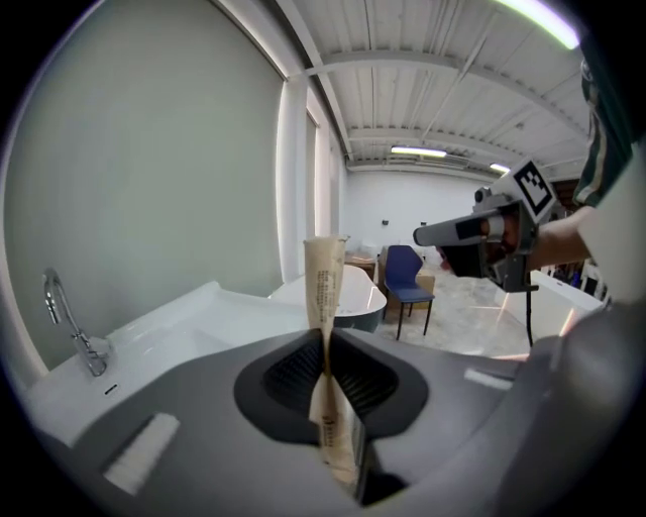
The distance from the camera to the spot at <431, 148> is 88.2 inches.
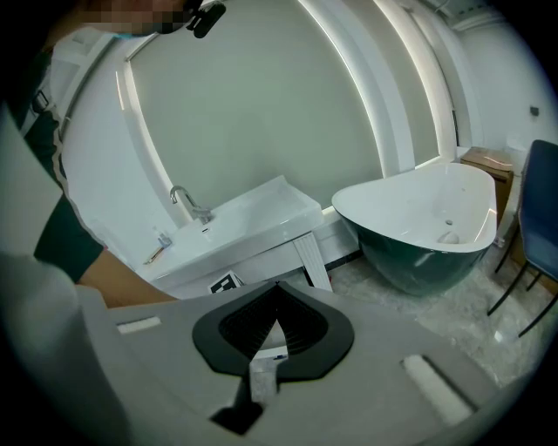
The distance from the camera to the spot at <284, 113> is 27.6 inches.
